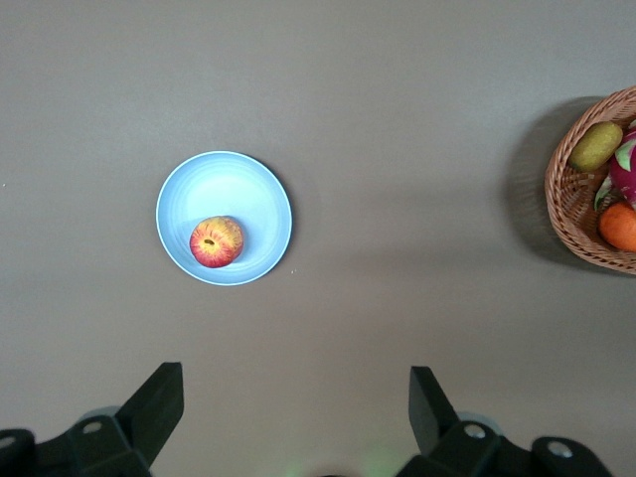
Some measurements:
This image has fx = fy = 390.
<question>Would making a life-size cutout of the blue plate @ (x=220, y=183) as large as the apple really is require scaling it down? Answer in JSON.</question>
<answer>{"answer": "yes"}</answer>
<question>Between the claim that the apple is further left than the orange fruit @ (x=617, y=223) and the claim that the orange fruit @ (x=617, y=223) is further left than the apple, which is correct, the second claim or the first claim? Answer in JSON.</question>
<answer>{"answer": "the first claim"}</answer>
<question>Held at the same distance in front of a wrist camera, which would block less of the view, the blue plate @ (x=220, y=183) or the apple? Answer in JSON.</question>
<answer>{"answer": "the apple"}</answer>
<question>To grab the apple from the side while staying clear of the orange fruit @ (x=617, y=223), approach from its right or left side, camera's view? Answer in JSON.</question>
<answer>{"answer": "left"}</answer>
